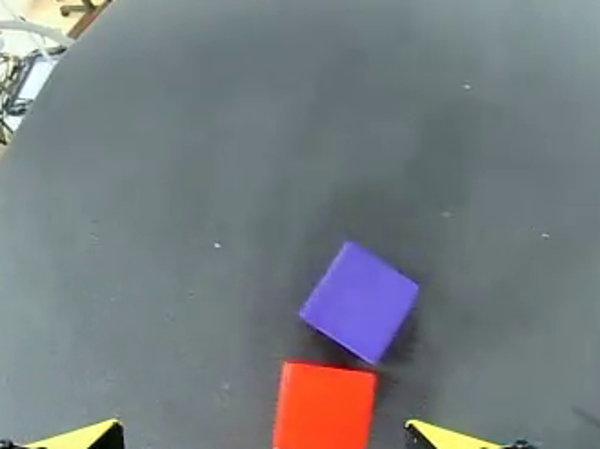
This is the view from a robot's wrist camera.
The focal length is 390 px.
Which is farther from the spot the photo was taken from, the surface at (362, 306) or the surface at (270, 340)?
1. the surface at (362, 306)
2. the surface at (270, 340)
2. the surface at (270, 340)
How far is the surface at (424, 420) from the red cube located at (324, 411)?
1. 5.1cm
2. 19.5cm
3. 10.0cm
1. 5.1cm
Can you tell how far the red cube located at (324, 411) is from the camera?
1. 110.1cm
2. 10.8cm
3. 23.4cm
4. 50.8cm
2. 10.8cm
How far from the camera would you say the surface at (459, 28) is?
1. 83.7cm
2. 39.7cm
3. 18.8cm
3. 18.8cm
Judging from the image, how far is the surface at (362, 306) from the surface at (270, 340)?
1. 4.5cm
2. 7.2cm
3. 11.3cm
1. 4.5cm
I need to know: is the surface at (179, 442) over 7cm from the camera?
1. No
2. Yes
2. Yes
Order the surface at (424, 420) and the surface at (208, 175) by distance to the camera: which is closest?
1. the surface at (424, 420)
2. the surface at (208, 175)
1. the surface at (424, 420)
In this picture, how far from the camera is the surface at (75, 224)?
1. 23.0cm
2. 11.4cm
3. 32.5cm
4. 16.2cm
4. 16.2cm
